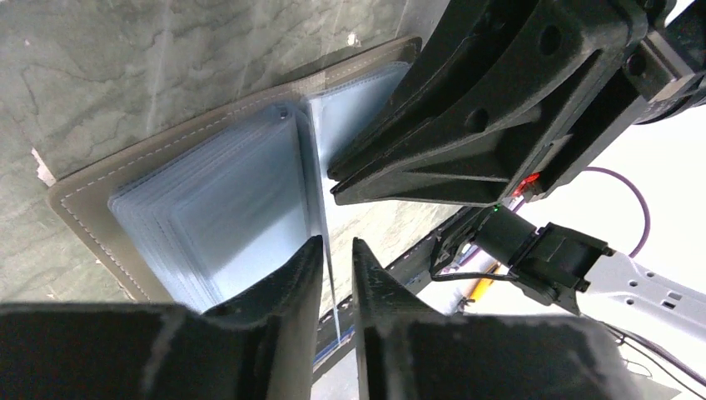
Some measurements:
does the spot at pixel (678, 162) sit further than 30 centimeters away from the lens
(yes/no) Yes.
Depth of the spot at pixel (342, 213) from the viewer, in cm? The spot at pixel (342, 213) sits about 22.7 centimeters away.
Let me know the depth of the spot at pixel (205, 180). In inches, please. Looks like 4.5 inches.
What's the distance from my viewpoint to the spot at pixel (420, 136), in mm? About 138 millimeters from the camera.
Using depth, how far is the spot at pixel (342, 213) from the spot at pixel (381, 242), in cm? I'd say 8.5 centimeters.
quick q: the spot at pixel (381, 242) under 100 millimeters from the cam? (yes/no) No.
